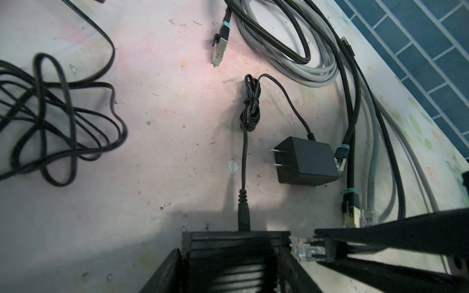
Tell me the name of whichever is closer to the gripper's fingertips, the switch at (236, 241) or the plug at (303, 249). switch
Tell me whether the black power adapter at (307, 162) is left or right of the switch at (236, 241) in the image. right
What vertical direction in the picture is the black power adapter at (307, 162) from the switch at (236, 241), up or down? up
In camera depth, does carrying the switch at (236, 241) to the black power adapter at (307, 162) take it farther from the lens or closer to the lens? farther
